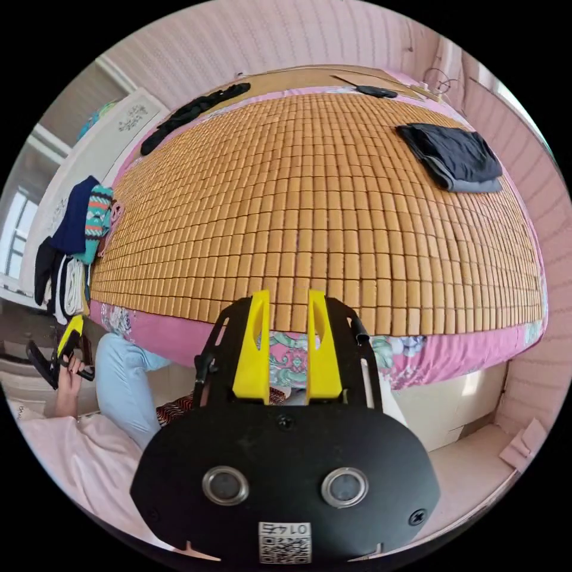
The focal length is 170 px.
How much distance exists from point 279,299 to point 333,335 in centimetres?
15.6

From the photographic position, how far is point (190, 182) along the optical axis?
0.34 metres

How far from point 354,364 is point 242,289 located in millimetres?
208

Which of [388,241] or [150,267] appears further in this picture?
[150,267]

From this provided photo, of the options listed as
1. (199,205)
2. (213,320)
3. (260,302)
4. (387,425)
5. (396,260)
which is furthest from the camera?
(199,205)

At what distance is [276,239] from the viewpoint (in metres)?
0.25

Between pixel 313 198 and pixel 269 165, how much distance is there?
0.467 ft

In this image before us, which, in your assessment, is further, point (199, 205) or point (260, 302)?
point (199, 205)

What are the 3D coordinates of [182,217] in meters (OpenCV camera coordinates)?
(-0.238, -0.170, 0.315)

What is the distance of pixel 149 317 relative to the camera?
292 millimetres

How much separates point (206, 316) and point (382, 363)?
0.903 ft

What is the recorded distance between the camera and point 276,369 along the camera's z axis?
23.0cm

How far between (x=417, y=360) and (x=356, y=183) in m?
0.29

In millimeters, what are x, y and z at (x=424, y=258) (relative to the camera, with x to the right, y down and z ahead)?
(201, -50, 194)

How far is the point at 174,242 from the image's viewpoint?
0.30 m

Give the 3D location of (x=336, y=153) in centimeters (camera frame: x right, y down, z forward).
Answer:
(10.0, -28.0, 26.1)

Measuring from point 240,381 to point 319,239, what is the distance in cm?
21.8

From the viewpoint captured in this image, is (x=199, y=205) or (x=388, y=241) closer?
(x=388, y=241)

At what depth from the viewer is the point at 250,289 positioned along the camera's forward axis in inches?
9.62

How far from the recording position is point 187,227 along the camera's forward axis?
0.30 metres

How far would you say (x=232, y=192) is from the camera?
293 millimetres

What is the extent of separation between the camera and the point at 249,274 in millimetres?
250

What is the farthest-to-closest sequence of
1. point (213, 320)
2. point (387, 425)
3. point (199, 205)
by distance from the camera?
point (199, 205) > point (213, 320) > point (387, 425)
